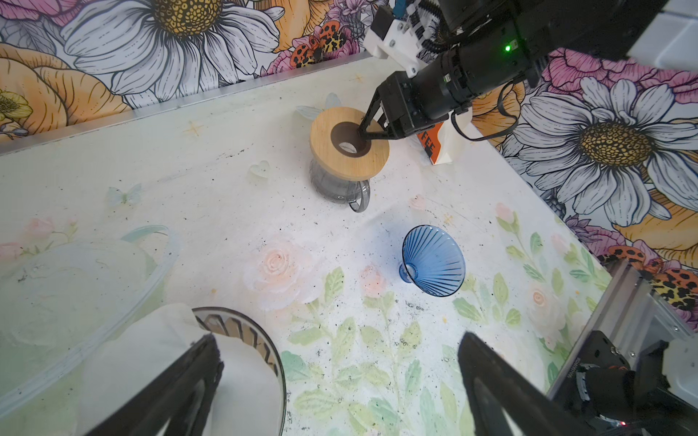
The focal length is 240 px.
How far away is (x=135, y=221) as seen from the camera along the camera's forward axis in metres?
0.348

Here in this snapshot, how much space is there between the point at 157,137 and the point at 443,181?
1.748 ft

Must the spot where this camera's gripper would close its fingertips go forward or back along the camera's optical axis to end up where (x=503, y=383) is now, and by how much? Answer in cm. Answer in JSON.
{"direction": "back", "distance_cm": 2.3}

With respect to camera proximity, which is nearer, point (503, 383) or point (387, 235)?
point (503, 383)

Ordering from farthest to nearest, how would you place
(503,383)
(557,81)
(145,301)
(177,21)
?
(557,81) → (177,21) → (145,301) → (503,383)

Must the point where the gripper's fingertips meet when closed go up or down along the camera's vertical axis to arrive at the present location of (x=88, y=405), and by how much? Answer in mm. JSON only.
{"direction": "down", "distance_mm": 44}

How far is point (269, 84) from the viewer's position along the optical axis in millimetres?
514

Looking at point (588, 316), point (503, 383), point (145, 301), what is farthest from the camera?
point (588, 316)

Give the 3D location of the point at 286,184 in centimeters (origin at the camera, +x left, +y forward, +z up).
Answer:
(9.4, 42.5, 4.0)

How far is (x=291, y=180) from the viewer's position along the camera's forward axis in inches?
17.00

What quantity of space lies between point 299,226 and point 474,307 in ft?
1.048

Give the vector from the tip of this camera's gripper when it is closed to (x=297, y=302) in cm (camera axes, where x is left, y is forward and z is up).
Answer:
(6.0, 25.6, -7.3)

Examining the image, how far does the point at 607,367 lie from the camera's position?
0.407m

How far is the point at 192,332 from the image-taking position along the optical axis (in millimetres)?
149

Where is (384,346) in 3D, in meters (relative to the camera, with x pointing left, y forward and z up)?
(-0.064, 0.353, -0.185)

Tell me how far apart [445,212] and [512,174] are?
9.10 inches

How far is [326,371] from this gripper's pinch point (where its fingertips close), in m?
0.274

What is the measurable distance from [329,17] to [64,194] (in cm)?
54.8

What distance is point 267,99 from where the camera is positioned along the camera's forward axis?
19.52 inches

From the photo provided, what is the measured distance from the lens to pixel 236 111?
0.466 m

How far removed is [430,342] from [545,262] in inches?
12.08

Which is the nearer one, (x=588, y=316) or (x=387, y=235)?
(x=387, y=235)

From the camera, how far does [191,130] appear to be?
16.85 inches

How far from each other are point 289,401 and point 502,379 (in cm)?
30.9

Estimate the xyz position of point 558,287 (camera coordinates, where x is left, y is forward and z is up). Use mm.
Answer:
(-418, 468, -139)

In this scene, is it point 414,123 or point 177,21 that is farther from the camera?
point 177,21

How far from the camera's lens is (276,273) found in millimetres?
360
